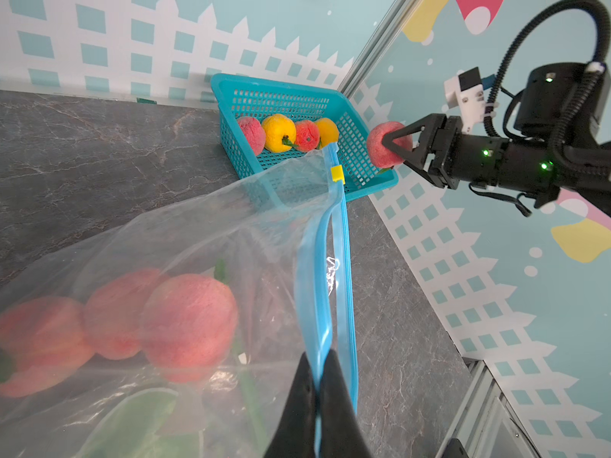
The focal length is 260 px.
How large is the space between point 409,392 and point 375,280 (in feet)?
0.638

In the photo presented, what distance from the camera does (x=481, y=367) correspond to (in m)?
0.584

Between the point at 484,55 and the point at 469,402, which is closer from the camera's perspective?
the point at 484,55

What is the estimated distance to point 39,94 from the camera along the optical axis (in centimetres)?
36.6

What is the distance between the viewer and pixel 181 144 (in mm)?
447

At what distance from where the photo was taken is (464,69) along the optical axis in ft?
1.680

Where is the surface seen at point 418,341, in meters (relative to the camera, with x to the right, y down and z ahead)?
(0.234, 0.216, 0.522)

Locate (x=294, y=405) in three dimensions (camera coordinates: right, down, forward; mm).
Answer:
(-3, 45, 71)

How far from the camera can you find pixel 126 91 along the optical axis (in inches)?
18.18

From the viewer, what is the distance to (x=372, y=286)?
527mm

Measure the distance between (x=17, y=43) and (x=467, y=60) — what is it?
73.9 cm

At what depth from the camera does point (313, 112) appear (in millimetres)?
613

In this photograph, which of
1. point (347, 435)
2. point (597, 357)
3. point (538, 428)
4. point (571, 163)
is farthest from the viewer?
point (538, 428)

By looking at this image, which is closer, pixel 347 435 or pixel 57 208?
pixel 347 435

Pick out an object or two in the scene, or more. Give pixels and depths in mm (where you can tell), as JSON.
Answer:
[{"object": "basket", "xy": [277, 84]}, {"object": "desk", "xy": [67, 139], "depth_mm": 359}, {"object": "bag", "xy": [185, 222]}]

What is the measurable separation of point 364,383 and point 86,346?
369mm

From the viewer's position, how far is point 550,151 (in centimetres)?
24.8

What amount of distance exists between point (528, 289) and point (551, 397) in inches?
8.43
